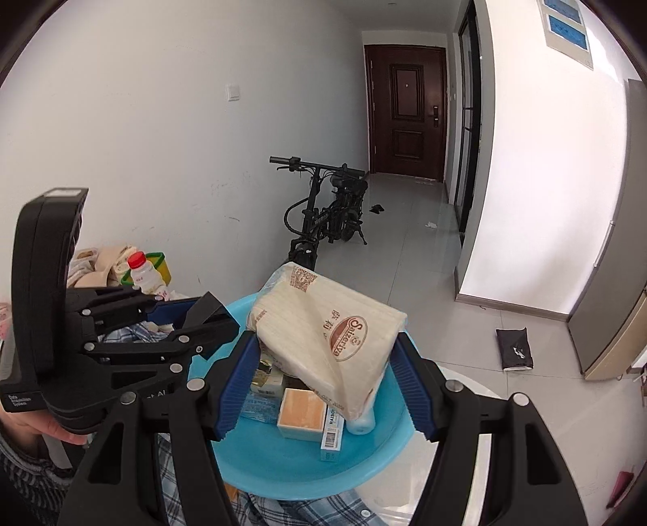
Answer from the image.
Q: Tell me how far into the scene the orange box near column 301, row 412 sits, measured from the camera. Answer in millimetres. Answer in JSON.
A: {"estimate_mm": 276}
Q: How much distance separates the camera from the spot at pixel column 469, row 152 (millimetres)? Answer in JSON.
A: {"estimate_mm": 1753}
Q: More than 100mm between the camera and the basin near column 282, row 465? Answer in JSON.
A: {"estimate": true}
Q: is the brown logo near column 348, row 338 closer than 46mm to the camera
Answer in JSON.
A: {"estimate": false}
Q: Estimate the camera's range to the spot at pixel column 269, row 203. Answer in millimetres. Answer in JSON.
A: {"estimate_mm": 1526}
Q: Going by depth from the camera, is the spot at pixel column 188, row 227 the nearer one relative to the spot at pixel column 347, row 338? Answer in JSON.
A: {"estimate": false}
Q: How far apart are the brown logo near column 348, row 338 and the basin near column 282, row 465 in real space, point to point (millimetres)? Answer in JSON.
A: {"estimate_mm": 280}
